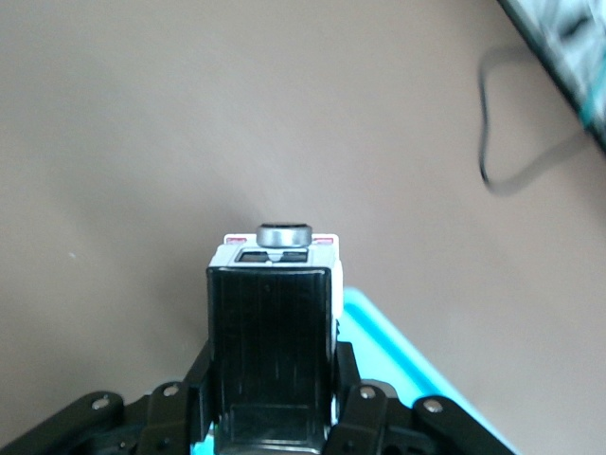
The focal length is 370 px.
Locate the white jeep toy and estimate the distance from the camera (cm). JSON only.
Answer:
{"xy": [272, 327], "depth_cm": 13.3}

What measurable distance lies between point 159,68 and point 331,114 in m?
0.15

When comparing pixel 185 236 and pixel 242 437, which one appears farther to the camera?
pixel 185 236

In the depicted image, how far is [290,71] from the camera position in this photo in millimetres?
329

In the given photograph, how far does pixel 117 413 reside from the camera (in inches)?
4.27

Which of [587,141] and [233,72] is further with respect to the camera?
[587,141]

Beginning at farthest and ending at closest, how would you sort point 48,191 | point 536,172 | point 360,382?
point 536,172 → point 48,191 → point 360,382

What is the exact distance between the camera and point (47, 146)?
11.95 inches

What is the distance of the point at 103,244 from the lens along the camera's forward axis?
0.31 meters

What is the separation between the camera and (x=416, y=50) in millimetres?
344

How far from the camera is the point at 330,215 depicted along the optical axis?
339 millimetres

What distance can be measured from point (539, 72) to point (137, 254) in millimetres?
421

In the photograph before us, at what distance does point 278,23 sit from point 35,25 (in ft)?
0.66

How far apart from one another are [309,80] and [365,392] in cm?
28.6

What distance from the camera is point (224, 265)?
0.436 ft

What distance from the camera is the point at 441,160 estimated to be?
1.155 ft

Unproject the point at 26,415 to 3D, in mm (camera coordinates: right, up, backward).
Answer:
(-238, -159, -309)

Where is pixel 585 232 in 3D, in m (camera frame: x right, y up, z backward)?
(0.291, -0.004, -0.377)
